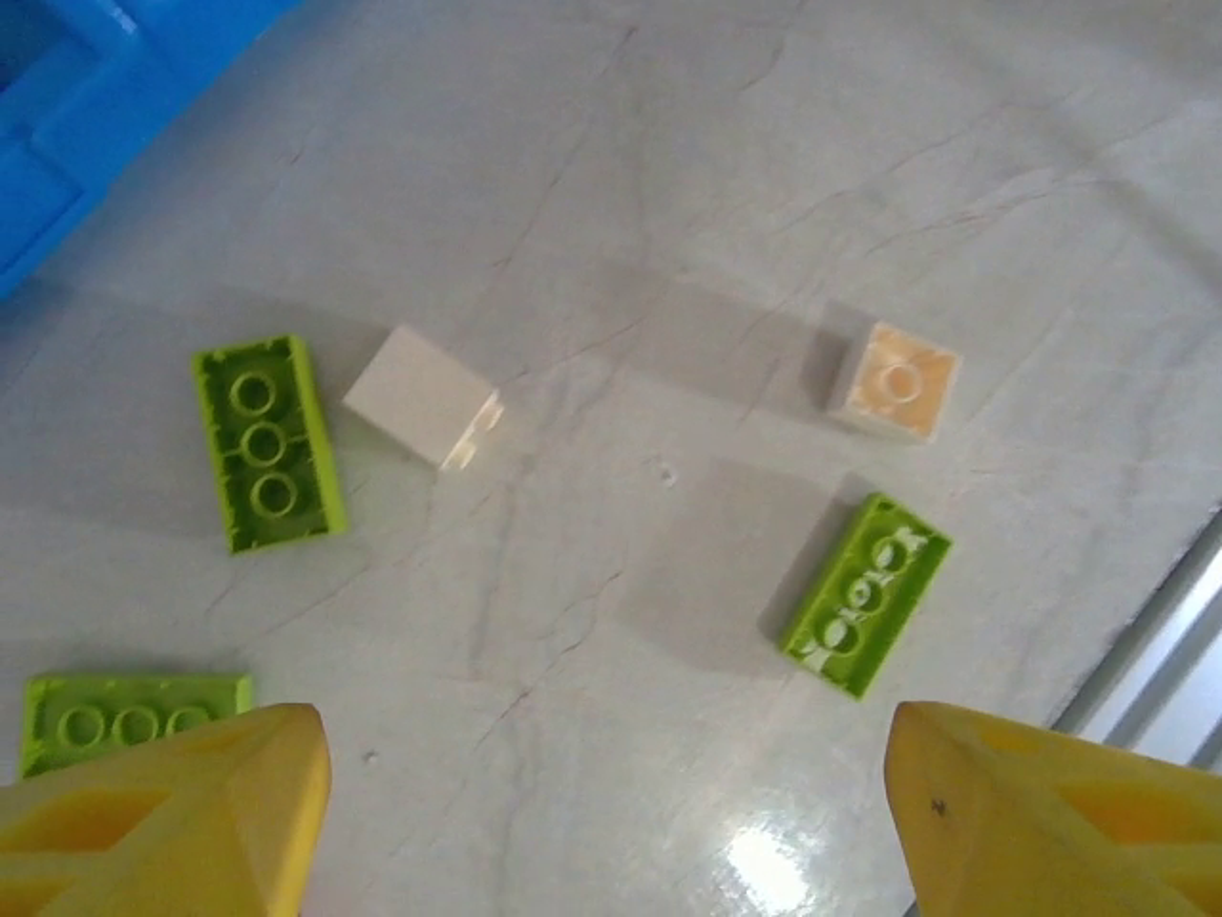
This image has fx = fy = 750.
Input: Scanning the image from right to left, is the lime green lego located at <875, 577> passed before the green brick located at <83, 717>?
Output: yes
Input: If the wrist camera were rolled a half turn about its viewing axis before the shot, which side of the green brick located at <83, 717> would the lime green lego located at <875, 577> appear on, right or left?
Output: left
